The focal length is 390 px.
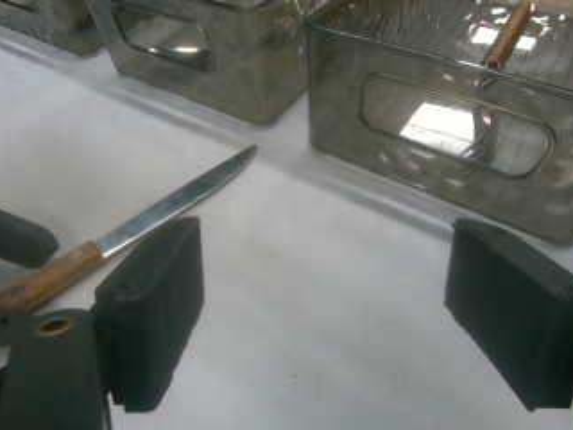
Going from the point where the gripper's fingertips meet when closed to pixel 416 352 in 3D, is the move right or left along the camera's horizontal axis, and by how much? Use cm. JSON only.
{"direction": "right", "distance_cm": 4.4}

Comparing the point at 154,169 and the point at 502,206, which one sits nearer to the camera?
the point at 502,206

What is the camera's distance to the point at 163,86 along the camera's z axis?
0.930ft

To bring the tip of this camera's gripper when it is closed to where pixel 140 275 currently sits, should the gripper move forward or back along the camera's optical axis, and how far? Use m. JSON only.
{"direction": "back", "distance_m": 0.041}

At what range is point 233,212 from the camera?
8.37 inches

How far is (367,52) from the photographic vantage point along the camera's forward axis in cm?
17.2

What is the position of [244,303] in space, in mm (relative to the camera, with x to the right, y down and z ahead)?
(-19, 40, 178)

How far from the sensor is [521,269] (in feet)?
0.242

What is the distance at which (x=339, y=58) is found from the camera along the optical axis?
0.599 feet

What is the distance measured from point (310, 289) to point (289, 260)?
0.062ft

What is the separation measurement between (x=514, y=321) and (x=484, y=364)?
9.5 centimetres

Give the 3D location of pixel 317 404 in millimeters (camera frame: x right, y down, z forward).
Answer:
(12, 73, 149)

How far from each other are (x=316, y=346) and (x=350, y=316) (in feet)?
0.067

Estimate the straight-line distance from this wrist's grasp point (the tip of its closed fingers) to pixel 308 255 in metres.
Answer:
0.081

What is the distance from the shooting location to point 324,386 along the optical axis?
154 millimetres

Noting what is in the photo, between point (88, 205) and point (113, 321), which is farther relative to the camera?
point (88, 205)

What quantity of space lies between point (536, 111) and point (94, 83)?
296 mm

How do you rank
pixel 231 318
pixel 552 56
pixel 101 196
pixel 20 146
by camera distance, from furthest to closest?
pixel 552 56
pixel 20 146
pixel 101 196
pixel 231 318

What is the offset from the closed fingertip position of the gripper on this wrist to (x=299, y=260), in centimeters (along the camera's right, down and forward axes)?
(-0.3, 1.6, 7.8)

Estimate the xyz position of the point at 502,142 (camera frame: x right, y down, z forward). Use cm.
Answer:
(10.6, -3.6, 19.0)

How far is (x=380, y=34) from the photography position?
263mm

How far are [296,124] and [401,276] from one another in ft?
0.410

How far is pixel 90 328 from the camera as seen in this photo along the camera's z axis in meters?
0.063

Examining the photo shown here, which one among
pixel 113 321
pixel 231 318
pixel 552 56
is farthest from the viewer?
pixel 552 56

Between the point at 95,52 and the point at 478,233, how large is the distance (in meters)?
0.345

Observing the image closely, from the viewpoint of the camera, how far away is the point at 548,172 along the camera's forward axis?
0.530ft
